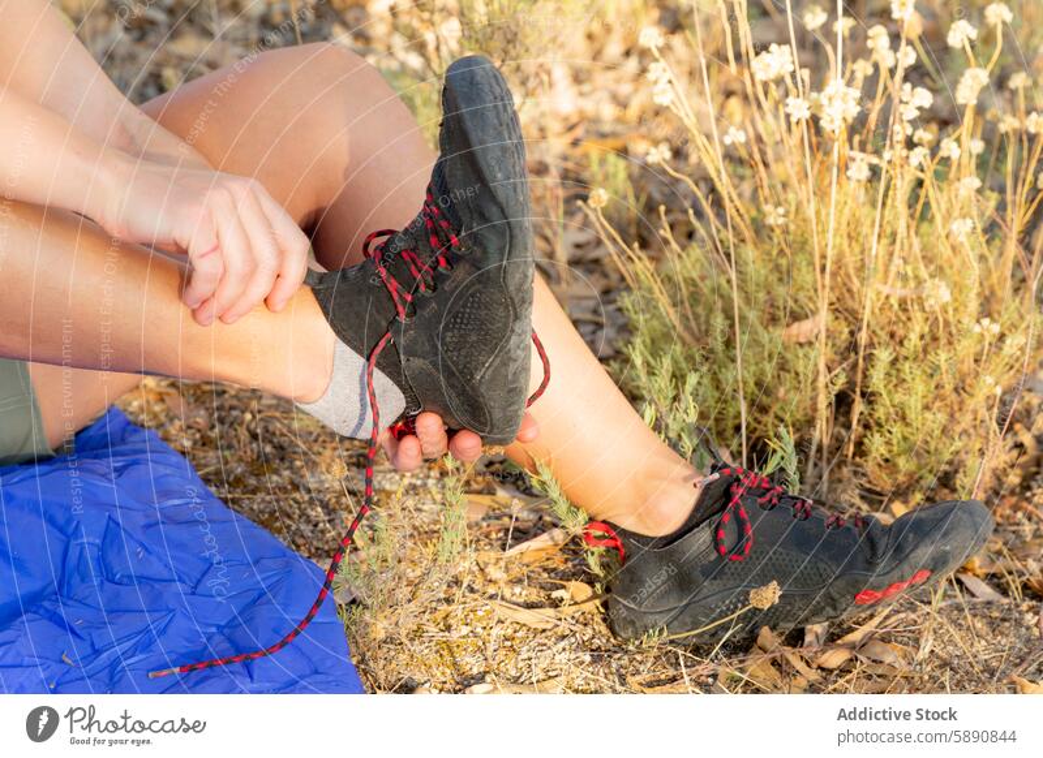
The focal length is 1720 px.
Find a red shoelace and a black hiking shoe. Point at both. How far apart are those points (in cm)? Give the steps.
Red shoelace: at (403, 301), depth ≈ 109.7 cm
Black hiking shoe: at (778, 552), depth ≈ 122.4 cm
Offset across the image ≈ 31.2 cm
Depth offset = 122.4 - 109.7 = 12.7 cm
Total distance = √(offset across the image² + depth offset²) = √(31.2² + 12.7²) = 33.7 cm
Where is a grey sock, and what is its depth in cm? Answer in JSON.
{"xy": [355, 396], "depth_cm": 111.5}
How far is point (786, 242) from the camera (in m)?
1.40
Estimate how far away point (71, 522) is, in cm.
119.7
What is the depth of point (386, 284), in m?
1.09
